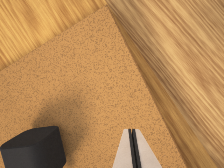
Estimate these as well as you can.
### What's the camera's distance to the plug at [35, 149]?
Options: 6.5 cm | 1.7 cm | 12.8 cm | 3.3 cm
12.8 cm

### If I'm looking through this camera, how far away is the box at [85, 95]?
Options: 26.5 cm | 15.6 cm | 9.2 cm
15.6 cm

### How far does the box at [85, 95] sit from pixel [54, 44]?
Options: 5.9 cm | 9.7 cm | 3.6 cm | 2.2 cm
5.9 cm

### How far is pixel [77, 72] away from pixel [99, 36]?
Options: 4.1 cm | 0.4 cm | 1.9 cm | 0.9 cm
4.1 cm

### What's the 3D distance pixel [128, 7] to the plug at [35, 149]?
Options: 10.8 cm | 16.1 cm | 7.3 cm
16.1 cm

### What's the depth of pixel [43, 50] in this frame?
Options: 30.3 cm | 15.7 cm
15.7 cm

